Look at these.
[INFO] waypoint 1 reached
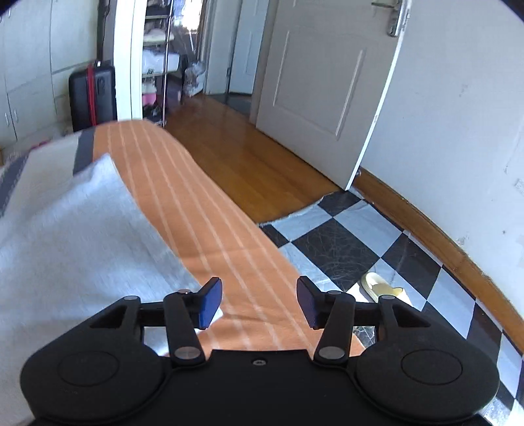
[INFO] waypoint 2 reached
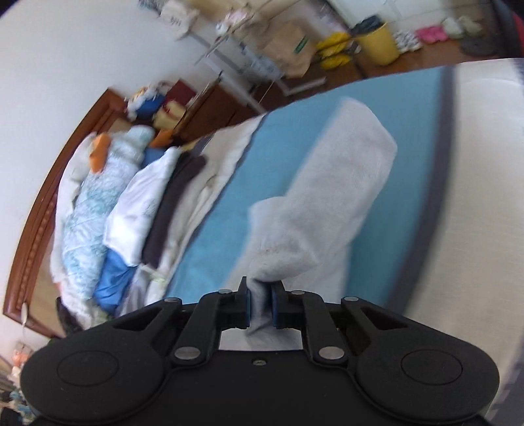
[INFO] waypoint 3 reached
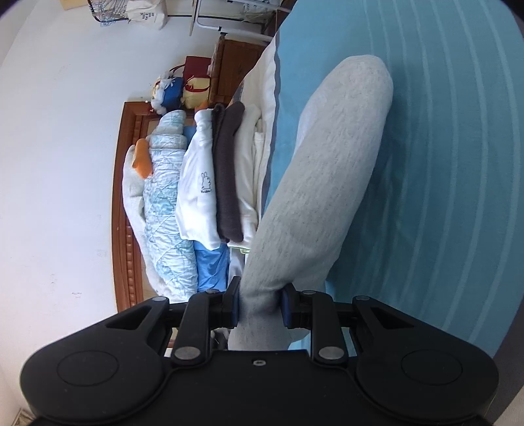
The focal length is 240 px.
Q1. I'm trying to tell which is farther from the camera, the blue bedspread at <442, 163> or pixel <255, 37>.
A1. pixel <255, 37>

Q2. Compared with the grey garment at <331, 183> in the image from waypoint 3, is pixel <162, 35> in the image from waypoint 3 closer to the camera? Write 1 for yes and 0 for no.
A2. 0

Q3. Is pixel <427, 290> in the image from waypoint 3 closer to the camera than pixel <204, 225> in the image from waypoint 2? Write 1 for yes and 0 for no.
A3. 1

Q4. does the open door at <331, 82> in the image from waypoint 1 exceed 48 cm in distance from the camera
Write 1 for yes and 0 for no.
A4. 1

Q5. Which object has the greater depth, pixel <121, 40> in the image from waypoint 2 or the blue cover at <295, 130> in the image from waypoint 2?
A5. pixel <121, 40> in the image from waypoint 2

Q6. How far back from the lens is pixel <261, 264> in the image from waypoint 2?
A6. 11.6 cm

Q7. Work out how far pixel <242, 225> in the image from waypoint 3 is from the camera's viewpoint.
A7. 57.1 cm

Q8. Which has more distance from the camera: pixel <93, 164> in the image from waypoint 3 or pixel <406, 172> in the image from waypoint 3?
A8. pixel <93, 164> in the image from waypoint 3

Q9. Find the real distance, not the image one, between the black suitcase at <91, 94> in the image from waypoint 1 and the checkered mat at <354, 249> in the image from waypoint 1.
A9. 122.6 cm

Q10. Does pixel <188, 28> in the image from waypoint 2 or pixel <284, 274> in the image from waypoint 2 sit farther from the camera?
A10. pixel <188, 28> in the image from waypoint 2

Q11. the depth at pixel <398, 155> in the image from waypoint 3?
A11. 18.3 cm

